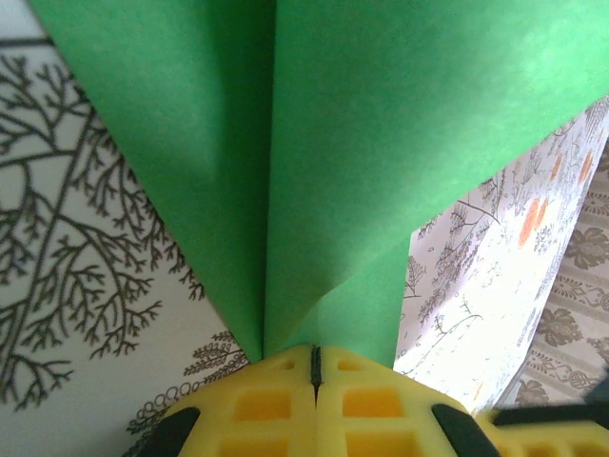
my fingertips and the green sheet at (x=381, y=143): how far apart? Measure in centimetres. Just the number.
6.2

